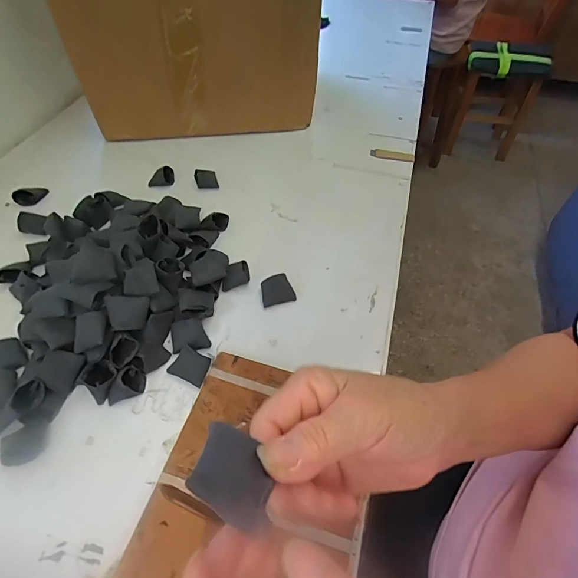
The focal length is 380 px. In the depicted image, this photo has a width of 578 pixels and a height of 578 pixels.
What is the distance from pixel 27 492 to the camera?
346mm

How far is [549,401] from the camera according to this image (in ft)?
0.837

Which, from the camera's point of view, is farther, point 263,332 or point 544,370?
point 263,332

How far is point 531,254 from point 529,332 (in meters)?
0.366

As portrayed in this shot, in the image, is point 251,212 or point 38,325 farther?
point 251,212

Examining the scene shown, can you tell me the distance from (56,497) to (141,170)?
48.1 cm

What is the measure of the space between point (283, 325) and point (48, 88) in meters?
0.678

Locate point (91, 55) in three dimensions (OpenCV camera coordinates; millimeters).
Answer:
(-308, -363, 584)

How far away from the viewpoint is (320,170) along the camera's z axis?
0.633m

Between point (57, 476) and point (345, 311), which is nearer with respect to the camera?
point (57, 476)

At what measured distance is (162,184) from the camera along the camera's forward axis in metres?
0.598

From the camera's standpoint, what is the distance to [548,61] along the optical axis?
146.0 cm

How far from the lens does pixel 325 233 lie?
557 millimetres

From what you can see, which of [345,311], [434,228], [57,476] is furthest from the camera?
[434,228]

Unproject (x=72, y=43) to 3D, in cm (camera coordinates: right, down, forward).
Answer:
(-33.1, -37.5, 57.4)

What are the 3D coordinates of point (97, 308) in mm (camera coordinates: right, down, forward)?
(-199, 20, 389)

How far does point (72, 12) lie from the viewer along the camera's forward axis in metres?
0.539

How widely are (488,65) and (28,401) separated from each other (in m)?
1.840

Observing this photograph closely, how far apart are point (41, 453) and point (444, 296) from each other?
1317 mm

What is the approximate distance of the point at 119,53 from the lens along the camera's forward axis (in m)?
0.575

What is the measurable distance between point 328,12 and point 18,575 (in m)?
1.276

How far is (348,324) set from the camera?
0.458 metres

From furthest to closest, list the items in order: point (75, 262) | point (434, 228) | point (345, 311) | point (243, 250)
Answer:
point (434, 228) > point (243, 250) > point (345, 311) > point (75, 262)
